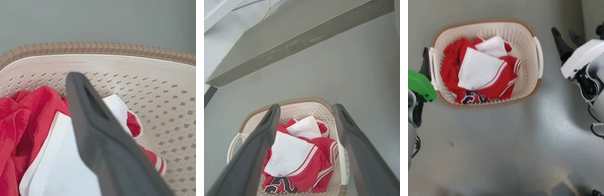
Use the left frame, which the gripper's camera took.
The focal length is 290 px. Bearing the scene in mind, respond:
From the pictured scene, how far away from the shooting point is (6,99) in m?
0.310

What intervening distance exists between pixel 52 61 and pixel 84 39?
0.619 feet

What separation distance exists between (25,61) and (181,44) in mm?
347

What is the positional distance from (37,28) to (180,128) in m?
0.232

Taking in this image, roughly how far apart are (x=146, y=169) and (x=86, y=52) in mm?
233

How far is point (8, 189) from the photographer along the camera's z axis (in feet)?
0.871

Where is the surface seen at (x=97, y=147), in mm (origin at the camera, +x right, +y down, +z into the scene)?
(0, 12, 80)

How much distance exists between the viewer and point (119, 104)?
0.385 metres

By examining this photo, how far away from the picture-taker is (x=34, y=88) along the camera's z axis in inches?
12.64

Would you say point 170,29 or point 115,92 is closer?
point 115,92

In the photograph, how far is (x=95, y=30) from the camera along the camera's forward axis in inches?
19.07

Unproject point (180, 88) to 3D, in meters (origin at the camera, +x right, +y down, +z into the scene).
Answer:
(0.088, -0.013, 0.378)

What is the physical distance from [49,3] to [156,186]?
43.8 centimetres

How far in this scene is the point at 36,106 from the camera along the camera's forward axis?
30.6 cm

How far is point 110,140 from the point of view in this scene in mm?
79

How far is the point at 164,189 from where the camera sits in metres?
0.072

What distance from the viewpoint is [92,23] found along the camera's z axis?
486 millimetres

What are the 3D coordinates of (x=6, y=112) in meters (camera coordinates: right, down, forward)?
(-0.094, 0.016, 0.303)

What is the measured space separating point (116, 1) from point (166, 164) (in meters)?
0.275

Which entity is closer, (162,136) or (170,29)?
(162,136)
